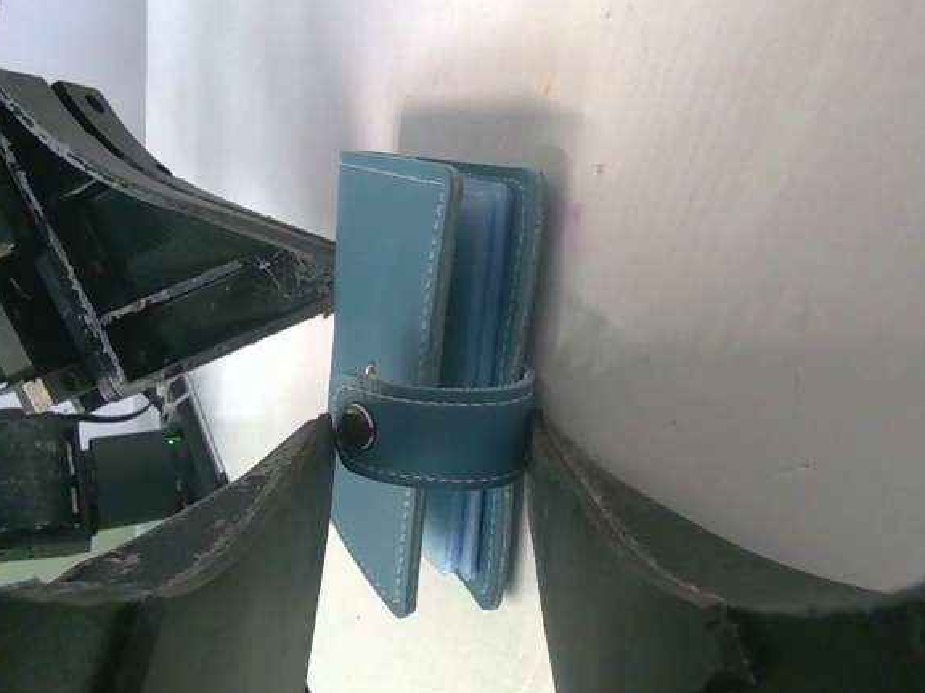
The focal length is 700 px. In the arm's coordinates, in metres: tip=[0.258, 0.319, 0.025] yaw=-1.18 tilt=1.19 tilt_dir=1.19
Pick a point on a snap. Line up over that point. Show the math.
Snap: at (354, 429)
Spot straight below the gripper: (430, 433)
Gap right in the picture ~ 0.003 m
Gap up in the picture ~ 0.004 m
Picture right, in the arm's axes = (cos(yaw), sin(yaw)) = (cos(-1.18), sin(-1.18)) = (0.381, -0.925)
Picture up, in the arm's axes = (-sin(yaw), cos(yaw)) = (0.925, 0.381)
Move = gap right * picture right + gap up * picture up = 0.003 * (0.381, -0.925) + 0.004 * (0.925, 0.381) = (0.005, -0.001) m
Target = tip + move = (0.258, 0.319) + (0.005, -0.001) = (0.263, 0.318) m
Distance to move = sqrt(0.005**2 + (-0.001)**2) = 0.005 m
Lined up to begin with (within 0.02 m)? 0.005 < 0.02, so yes
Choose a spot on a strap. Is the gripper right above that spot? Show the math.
Strap: at (436, 427)
Spot straight below the gripper: (430, 433)
Gap right in the picture ~ 0.013 m
Gap up in the picture ~ 0.005 m
Picture right, in the arm's axes = (cos(yaw), sin(yaw)) = (cos(-1.18), sin(-1.18)) = (0.381, -0.925)
Picture up, in the arm's axes = (-sin(yaw), cos(yaw)) = (0.925, 0.381)
Move = gap right * picture right + gap up * picture up = 0.013 * (0.381, -0.925) + 0.005 * (0.925, 0.381) = (0.010, -0.010) m
Target = tip + move = (0.258, 0.319) + (0.010, -0.010) = (0.268, 0.309) m
Distance to move = sqrt(0.010**2 + (-0.010)**2) = 0.014 m
Lined up (within 0.02 m)? 0.014 < 0.02, so yes
